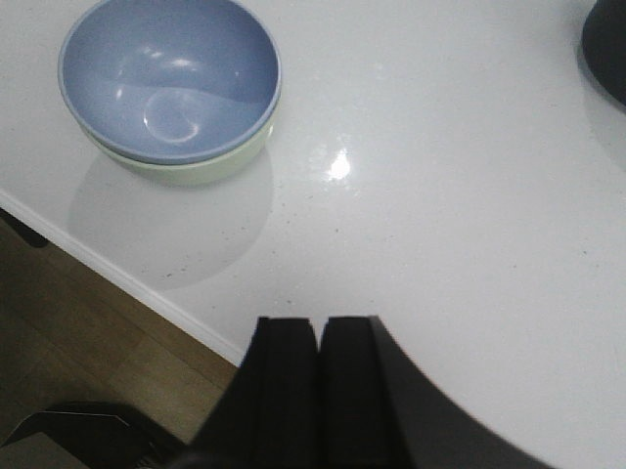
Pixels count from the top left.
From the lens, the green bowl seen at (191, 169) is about 11.8 in away.
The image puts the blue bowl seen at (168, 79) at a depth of 14.6 in.
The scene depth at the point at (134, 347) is 43.7 in.
